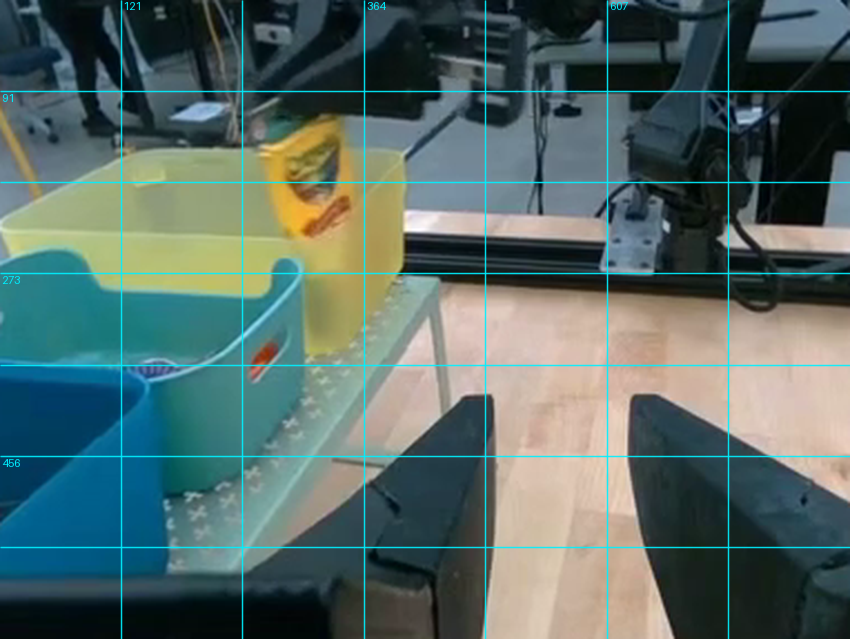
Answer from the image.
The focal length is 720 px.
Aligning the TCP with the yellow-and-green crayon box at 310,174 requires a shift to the left.
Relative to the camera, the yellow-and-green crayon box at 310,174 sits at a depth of 0.347m.
